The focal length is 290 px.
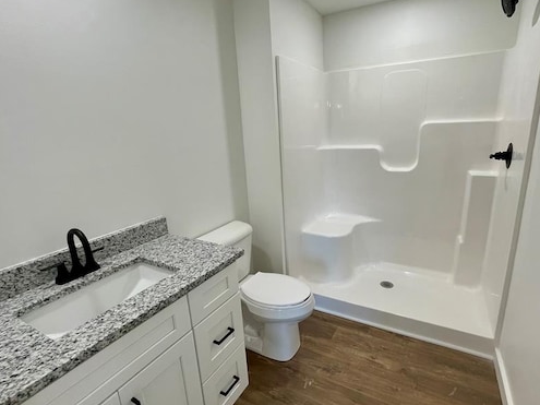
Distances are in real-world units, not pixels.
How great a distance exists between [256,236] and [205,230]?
1.49 ft

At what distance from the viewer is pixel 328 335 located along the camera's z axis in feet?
6.39

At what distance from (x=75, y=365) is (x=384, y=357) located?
5.26ft

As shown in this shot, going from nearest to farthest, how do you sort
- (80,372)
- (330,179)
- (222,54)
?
(80,372), (222,54), (330,179)

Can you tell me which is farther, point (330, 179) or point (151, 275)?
point (330, 179)

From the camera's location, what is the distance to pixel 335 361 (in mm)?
1731

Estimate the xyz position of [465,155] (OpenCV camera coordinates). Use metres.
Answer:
(1.50, -0.36, 2.04)

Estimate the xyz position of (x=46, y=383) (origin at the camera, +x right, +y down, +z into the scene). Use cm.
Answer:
(-53, 44, 76)

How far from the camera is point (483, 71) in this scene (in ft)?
6.19

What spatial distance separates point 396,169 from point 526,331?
4.86 ft

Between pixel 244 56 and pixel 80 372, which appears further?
pixel 244 56

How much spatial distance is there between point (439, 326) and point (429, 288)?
1.57 feet

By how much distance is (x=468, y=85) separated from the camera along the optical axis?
6.42ft

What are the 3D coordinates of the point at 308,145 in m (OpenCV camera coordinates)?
(0.33, -0.47, 2.32)

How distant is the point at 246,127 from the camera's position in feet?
6.65

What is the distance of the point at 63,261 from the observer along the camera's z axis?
1254mm

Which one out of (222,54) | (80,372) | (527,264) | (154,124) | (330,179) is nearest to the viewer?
(80,372)

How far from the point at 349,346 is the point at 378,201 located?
1238 mm

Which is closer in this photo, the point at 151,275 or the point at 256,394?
the point at 151,275

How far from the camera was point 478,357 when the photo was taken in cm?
166

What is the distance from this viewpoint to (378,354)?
175 cm

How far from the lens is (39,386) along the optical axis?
0.75 m

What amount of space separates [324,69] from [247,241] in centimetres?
174
